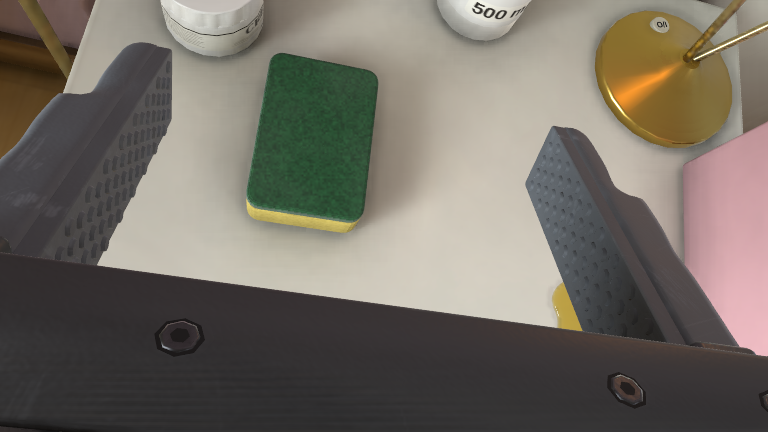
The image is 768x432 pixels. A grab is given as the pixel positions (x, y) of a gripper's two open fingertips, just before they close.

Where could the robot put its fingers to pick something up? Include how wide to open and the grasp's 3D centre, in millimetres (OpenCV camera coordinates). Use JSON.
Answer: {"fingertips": [[238, 137], [382, 162]], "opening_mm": 87, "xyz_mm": [-44, -40, 347]}

